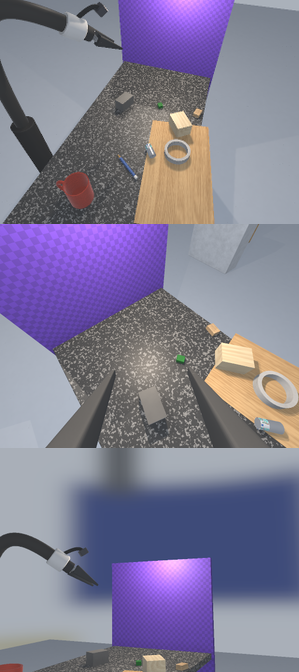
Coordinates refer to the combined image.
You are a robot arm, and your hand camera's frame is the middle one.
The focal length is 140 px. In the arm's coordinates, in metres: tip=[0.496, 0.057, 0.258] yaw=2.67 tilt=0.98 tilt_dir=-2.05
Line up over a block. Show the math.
Block: at (152, 405)
Where the gripper would land if lowered vertically: (151, 407)
Error right in the picture ~ 0.003 m
Error up in the picture ~ 0.005 m
Picture right, in the arm's axes = (cos(yaw), sin(yaw)) = (cos(2.67), sin(2.67)) = (-0.891, 0.454)
Picture up, in the arm's axes = (-sin(yaw), cos(yaw)) = (-0.454, -0.891)
Move = error right * picture right + error up * picture up = 0.003 * (-0.891, 0.454) + 0.005 * (-0.454, -0.891) = (-0.005, -0.003) m
Goal = tip + move = (0.496, 0.057) + (-0.005, -0.003) = (0.491, 0.054) m
Distance to move = sqrt((-0.005)**2 + (-0.003)**2) = 0.006 m
Already lined up (within 0.02 m)? 0.006 < 0.02, so yes
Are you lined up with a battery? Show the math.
Battery: at (269, 425)
Where the gripper would land if lowered vertically: (151, 407)
Error right in the picture ~ 0.274 m
Error up in the picture ~ -0.044 m
Picture right, in the arm's axes = (cos(yaw), sin(yaw)) = (cos(2.67), sin(2.67)) = (-0.891, 0.454)
Picture up, in the arm's axes = (-sin(yaw), cos(yaw)) = (-0.454, -0.891)
Move = error right * picture right + error up * picture up = 0.274 * (-0.891, 0.454) + (-0.044) * (-0.454, -0.891) = (-0.224, 0.164) m
Goal = tip + move = (0.496, 0.057) + (-0.224, 0.164) = (0.272, 0.221) m
Distance to move = sqrt((-0.224)**2 + 0.164**2) = 0.278 m
Lined up (within 0.02 m)? 0.278 >= 0.02, so no
